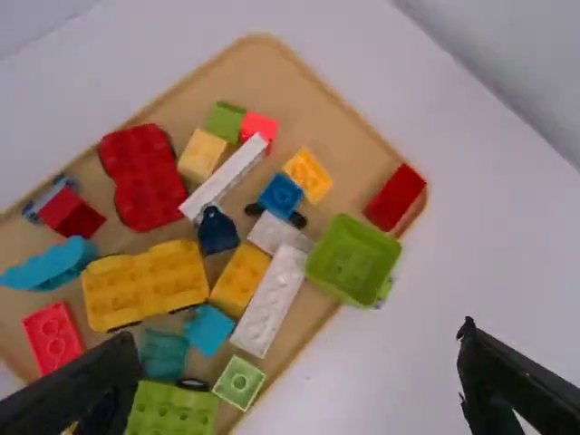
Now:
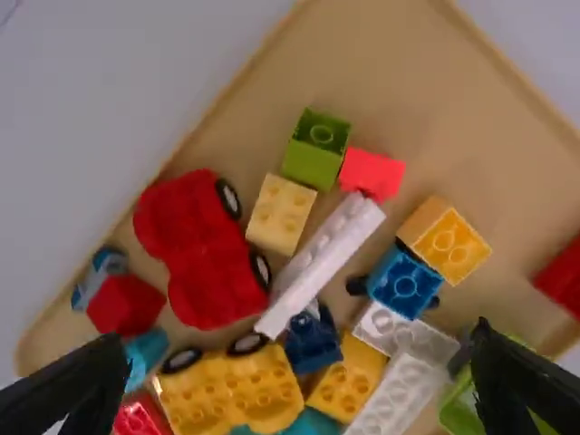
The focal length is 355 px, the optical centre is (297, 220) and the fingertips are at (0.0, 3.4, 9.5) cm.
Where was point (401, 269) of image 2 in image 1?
[279, 184]
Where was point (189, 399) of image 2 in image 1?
[112, 286]
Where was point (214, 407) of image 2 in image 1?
[132, 292]
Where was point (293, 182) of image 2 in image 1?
[212, 134]
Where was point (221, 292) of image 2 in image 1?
[155, 199]
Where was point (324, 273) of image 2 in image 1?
[229, 175]
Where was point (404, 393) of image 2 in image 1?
[285, 280]
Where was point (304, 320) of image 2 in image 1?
[213, 214]
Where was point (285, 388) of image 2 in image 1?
[195, 275]
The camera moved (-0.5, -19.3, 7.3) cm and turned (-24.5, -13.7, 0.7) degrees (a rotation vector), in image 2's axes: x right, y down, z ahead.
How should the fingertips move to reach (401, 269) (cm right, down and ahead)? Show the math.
In image 1: (279, 184)
Lens distortion: small
With the camera's turn undone = (279, 184) rotated by (24.5, 13.7, -0.7) degrees = (368, 9)
Shift in y = 9 - 269 = -260 px
Pixels from centre = 9 - 220 = -211 px
Depth = (focal length * move down - pixels from centre * move ahead) / shift = (355 * (-19.3) - (-211) * 7.3) / (-260) = (-6851.5 - (-1540.3)) / (-260) = -5311.2 / (-260) = 20.4 cm
Right of the camera = (x - centre x) * depth / focal length = (401 - 297) * 20.4 / 355 = 6.0 cm
Down from the camera = (y - centre y) * depth / focal length = (269 - 220) * 20.4 / 355 = 2.8 cm
From the fingertips = (right, down, depth) - fingertips = (6.0, 2.8, 20.4) - (0.0, 3.4, 9.5) = (6.0, -0.6, 10.9) cm
Between the fingers? no
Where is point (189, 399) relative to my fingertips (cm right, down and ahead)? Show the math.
In image 1: (112, 286)
Lens distortion: small
With the camera's turn undone = (112, 286) rotated by (24.5, 13.7, -0.7) degrees = (209, 134)
Shift in y = 134 - 399 = -265 px
Pixels from centre = 134 - 220 = -86 px
Depth = (focal length * move down - pixels from centre * move ahead) / shift = (355 * (-19.3) - (-86) * 7.3) / (-265) = (-6851.5 - (-627.8)) / (-265) = -6223.7 / (-265) = 23.5 cm
Right of the camera: about -7.3 cm
Down from the camera: about 12.0 cm
From the fingertips = (right, down, depth) - fingertips = (-7.3, 12.0, 23.5) - (0.0, 3.4, 9.5) = (-7.3, 8.6, 14.0) cm
Between the fingers? no
